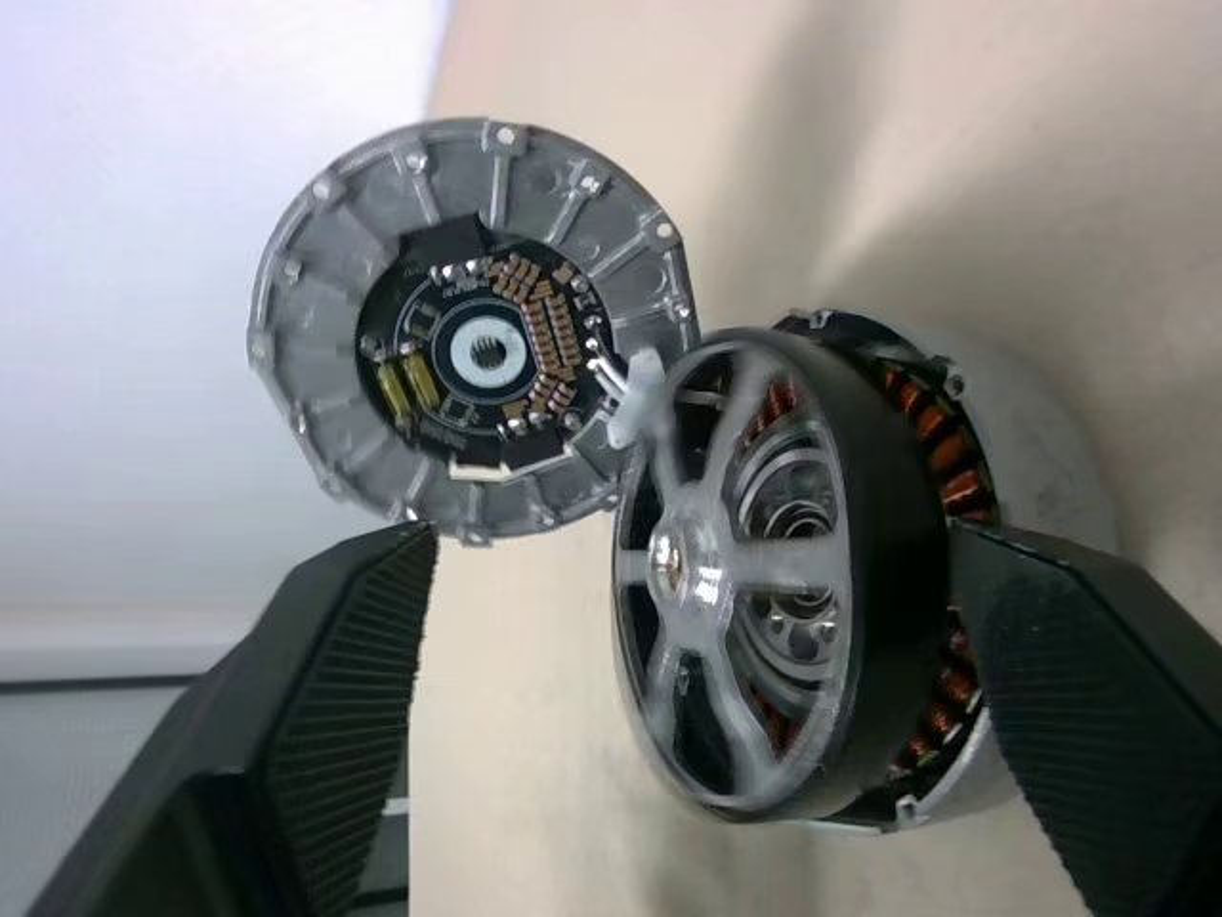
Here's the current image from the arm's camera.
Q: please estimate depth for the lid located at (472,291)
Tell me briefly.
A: Maybe 15.7 cm.
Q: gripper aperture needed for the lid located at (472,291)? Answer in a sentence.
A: That'd be about 8.0 cm.
